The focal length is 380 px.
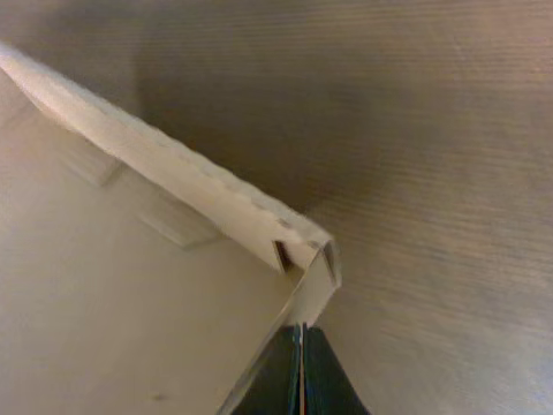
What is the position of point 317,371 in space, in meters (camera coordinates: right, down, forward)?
(0.008, 0.030, 0.068)

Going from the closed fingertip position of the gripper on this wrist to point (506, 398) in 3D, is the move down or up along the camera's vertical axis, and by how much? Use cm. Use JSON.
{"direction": "down", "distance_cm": 3.5}

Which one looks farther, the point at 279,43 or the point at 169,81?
the point at 169,81

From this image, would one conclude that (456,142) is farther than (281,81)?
No

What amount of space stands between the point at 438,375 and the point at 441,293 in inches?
1.27

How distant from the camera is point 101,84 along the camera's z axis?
0.234 m

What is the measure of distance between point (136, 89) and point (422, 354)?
20.2 cm

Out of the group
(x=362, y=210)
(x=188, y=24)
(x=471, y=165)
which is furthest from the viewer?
(x=188, y=24)

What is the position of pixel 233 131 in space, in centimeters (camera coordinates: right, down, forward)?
(-2.1, -3.8, 18.8)

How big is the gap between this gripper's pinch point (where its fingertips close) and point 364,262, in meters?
0.069

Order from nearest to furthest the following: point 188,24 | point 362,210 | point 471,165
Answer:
point 471,165
point 362,210
point 188,24

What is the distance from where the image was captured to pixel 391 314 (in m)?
0.150

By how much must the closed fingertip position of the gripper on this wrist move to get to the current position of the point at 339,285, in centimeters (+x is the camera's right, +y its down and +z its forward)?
(2.0, -0.1, 6.4)

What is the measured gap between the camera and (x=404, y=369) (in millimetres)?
148

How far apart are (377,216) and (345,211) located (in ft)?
0.046

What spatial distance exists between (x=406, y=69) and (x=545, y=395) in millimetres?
132

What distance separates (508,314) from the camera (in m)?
0.130

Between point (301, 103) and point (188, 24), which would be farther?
point (188, 24)

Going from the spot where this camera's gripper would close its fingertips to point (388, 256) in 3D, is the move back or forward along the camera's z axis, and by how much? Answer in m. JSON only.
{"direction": "forward", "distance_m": 0.056}

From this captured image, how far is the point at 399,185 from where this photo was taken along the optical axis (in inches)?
5.87

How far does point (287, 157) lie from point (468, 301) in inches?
3.81

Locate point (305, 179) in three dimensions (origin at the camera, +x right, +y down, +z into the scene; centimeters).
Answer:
(1.4, -1.3, 16.9)

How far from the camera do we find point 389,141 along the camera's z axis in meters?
0.151

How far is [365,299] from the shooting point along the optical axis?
155 mm

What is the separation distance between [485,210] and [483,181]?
1.1cm

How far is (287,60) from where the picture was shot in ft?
0.569

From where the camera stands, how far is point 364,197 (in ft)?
0.512
